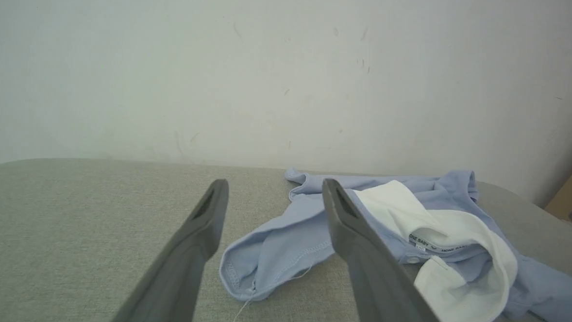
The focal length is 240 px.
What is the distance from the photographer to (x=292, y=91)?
526 mm

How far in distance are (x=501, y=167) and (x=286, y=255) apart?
884 mm

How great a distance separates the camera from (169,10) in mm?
414

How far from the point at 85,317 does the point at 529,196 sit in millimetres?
1271

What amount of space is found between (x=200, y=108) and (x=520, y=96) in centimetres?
84.1

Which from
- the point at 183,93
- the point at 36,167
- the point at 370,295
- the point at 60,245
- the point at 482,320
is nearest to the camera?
the point at 370,295

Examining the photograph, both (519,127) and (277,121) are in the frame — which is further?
(519,127)

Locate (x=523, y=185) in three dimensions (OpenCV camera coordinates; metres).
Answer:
(0.854, 0.090, 0.834)

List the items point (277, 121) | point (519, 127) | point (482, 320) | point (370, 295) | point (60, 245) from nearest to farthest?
1. point (370, 295)
2. point (482, 320)
3. point (60, 245)
4. point (277, 121)
5. point (519, 127)

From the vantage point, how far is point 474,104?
618mm

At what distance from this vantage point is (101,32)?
41.1 centimetres

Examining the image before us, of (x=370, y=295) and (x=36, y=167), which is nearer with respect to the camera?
(x=370, y=295)

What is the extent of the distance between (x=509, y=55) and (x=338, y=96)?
447mm

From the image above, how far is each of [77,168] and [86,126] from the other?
184mm

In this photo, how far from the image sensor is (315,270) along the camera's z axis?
244 mm

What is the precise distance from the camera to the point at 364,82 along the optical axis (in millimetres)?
542

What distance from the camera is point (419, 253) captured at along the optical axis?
26.3 cm

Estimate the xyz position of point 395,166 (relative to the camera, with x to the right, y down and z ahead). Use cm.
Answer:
(31.1, 1.7, 68.5)

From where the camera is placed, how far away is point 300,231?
241mm

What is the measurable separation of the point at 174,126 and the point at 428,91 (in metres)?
0.607

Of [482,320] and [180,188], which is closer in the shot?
[482,320]

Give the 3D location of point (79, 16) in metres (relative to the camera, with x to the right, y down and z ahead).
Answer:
(-0.368, -0.258, 0.393)

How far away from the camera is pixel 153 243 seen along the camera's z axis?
0.243 metres
